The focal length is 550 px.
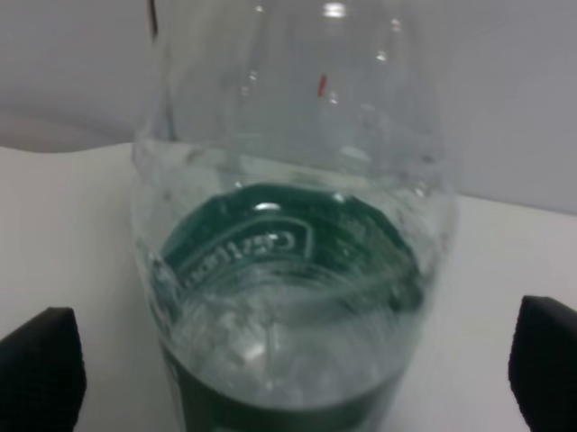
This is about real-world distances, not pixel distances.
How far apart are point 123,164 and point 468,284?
14.0 cm

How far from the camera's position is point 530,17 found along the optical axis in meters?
0.198

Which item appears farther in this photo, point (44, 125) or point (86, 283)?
point (44, 125)

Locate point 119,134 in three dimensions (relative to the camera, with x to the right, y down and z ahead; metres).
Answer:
(-0.084, -0.041, 0.272)

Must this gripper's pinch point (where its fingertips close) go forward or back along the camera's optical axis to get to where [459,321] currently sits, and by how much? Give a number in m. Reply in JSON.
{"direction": "forward", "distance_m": 0.057}

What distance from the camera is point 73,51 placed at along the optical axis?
0.823ft

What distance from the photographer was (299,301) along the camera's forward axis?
0.177 meters

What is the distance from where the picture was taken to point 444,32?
208 millimetres

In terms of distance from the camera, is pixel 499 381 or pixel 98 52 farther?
pixel 98 52

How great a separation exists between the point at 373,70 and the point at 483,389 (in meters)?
0.132

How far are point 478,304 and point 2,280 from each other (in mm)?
153

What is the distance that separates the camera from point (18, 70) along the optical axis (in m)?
0.260

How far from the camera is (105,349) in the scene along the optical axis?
0.520ft

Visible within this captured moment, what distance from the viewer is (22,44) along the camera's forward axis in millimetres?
251

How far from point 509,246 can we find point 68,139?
8.22 inches

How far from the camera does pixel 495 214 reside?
218 millimetres

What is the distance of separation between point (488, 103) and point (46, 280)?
0.580 feet

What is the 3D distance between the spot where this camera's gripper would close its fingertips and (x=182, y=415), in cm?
4.8

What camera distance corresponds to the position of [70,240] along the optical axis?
188mm

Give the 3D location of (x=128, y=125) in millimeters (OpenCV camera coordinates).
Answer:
(-79, -45, 269)

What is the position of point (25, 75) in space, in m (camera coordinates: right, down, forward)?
(-0.124, -0.067, 0.261)

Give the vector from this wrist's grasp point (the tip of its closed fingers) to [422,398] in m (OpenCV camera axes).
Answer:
(0.035, 0.021, 0.036)

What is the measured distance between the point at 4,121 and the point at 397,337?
22.1 centimetres

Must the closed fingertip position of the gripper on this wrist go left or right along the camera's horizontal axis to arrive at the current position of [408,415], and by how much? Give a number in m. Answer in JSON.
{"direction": "right", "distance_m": 0.030}
